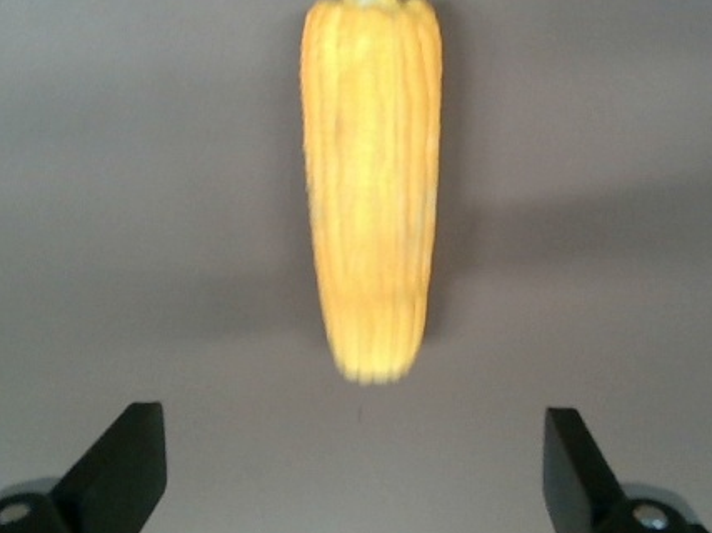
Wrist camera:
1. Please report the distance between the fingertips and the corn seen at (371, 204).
about 84 mm
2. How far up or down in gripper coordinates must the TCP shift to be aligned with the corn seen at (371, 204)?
up 46 mm
